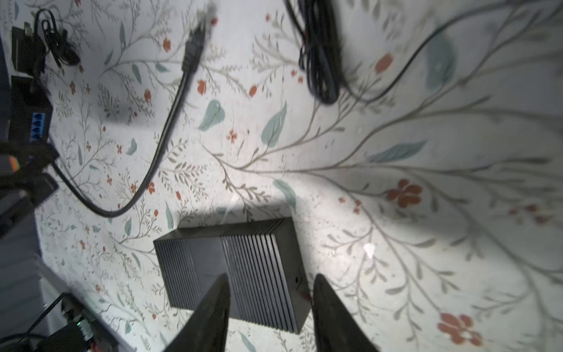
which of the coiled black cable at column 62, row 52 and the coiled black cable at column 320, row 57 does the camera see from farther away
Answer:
the coiled black cable at column 62, row 52
